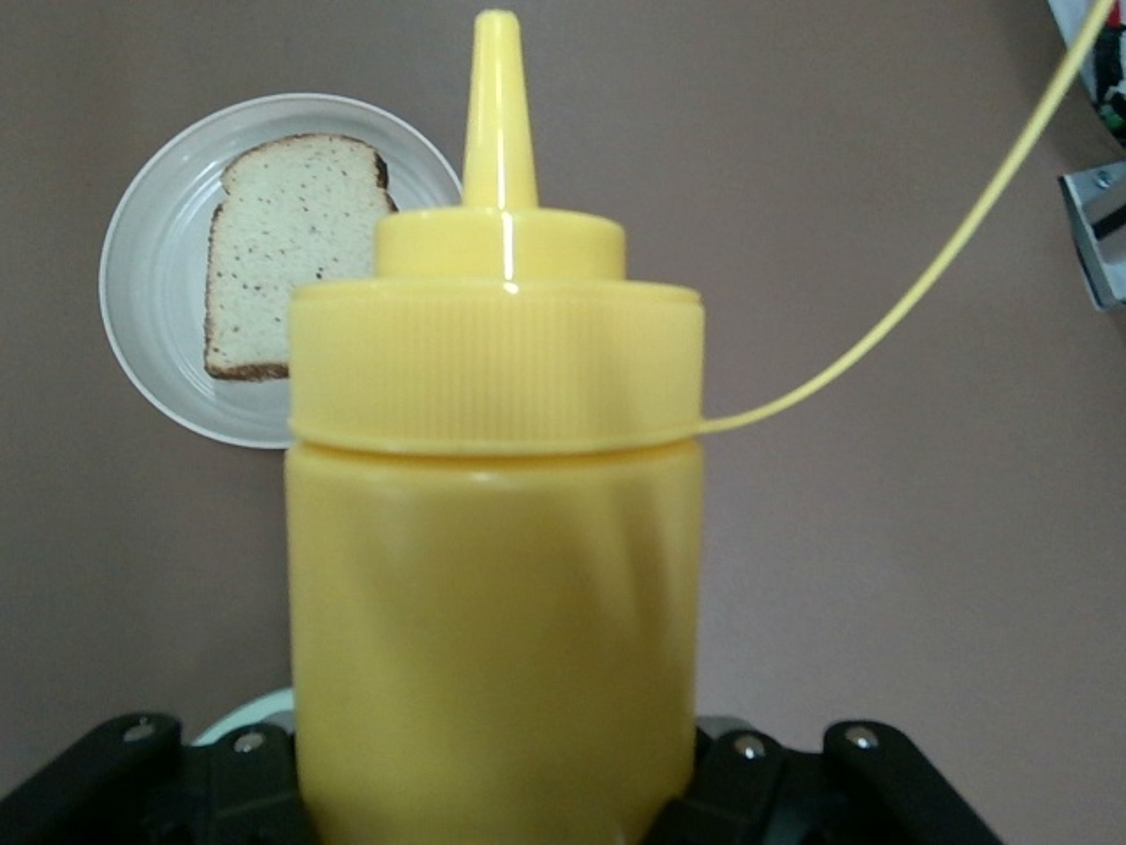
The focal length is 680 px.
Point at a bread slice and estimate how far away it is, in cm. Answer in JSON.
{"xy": [303, 206], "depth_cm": 36.8}
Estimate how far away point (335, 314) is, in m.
0.074
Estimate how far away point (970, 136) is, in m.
0.397
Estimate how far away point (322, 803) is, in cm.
9.1
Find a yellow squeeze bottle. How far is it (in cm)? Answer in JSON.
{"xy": [495, 458], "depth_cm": 7.1}
